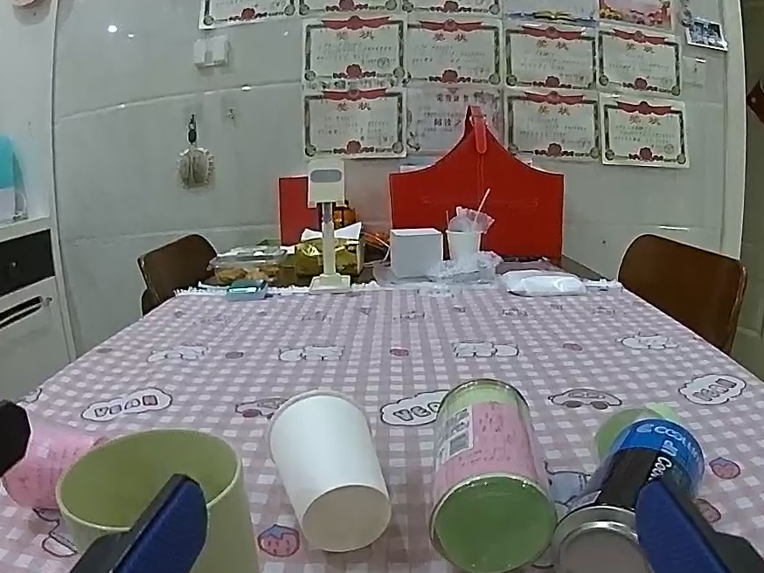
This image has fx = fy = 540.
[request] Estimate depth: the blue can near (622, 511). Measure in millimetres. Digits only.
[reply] 226
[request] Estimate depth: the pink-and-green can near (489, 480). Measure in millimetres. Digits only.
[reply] 257
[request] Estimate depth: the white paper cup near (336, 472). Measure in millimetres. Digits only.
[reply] 286
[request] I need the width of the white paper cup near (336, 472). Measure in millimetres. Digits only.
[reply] 58
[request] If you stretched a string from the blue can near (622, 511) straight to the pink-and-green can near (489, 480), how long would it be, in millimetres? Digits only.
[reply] 67
